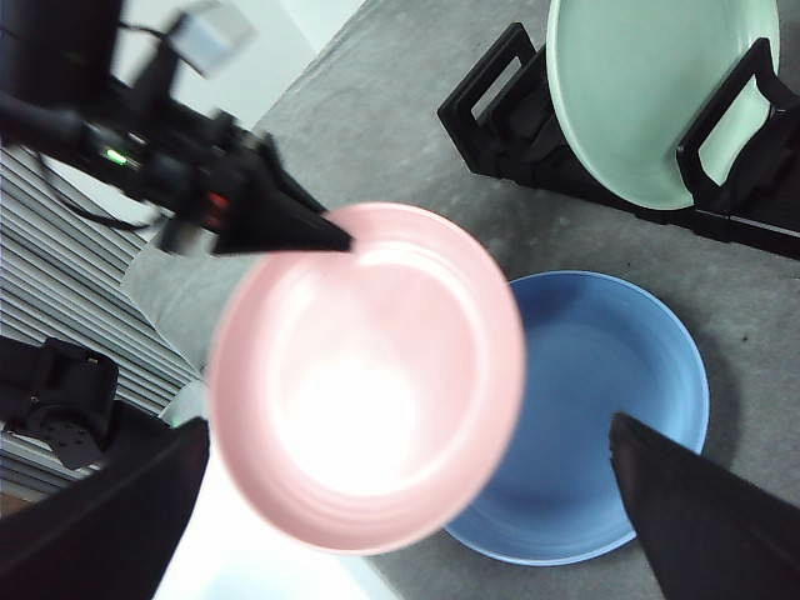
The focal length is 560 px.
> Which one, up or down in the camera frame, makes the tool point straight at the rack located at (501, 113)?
Up
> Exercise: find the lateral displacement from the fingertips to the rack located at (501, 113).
Right 7.9 centimeters
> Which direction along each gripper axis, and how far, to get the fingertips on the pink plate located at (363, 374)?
Left 2.9 centimeters, down 9.2 centimeters and forward 19.3 centimeters
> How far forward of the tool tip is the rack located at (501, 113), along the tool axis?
40.8 centimeters
